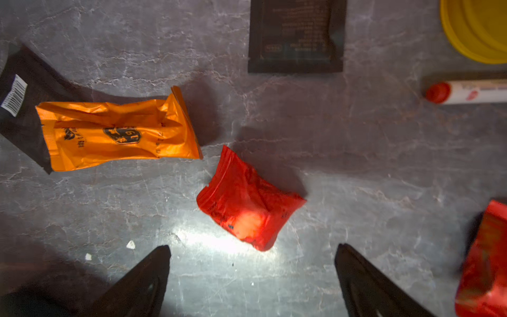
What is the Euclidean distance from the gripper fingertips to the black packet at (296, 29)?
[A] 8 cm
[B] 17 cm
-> [B] 17 cm
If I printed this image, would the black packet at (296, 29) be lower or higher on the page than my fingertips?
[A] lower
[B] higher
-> [B] higher
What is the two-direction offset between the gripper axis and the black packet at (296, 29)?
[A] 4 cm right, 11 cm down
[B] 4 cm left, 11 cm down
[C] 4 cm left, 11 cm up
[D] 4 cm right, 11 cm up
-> [D] 4 cm right, 11 cm up
